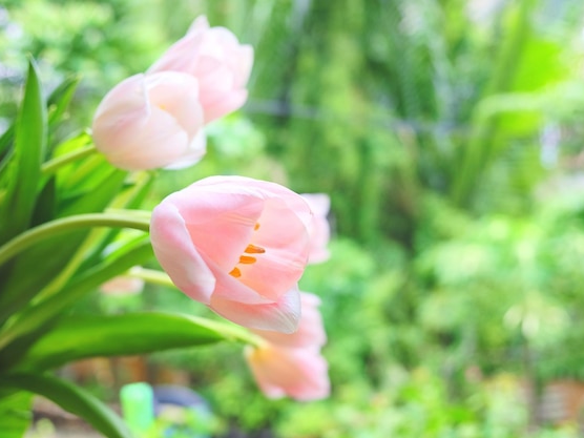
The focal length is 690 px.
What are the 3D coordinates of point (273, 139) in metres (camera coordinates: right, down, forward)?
(-0.08, -0.36, 3.11)

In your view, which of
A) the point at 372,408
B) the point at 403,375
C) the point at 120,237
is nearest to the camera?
the point at 120,237

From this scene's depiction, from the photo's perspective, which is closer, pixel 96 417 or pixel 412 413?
pixel 96 417

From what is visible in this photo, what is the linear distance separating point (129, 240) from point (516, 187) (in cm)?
290

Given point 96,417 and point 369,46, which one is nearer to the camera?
point 96,417

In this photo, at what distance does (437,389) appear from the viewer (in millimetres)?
1244

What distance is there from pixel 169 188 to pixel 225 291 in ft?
5.41

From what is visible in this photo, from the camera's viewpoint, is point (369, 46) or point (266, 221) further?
point (369, 46)

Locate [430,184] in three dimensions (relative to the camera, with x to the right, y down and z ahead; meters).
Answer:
(0.63, -0.16, 3.17)

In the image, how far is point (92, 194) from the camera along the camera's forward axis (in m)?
0.33

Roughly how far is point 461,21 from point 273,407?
6.23 ft

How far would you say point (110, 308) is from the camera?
189cm

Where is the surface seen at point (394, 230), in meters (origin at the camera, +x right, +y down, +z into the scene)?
(0.48, 0.05, 3.27)

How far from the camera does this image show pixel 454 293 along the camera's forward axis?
194cm

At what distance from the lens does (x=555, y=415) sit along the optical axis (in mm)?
2339

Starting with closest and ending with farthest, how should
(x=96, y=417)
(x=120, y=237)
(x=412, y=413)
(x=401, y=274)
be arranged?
(x=96, y=417), (x=120, y=237), (x=412, y=413), (x=401, y=274)

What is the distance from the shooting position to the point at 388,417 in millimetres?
1022

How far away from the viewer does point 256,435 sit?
2.30 meters

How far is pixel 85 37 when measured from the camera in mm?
1413

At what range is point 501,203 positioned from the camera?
300 cm

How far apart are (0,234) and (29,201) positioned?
0.07 feet

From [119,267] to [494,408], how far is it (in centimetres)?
91

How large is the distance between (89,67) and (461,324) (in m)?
1.29
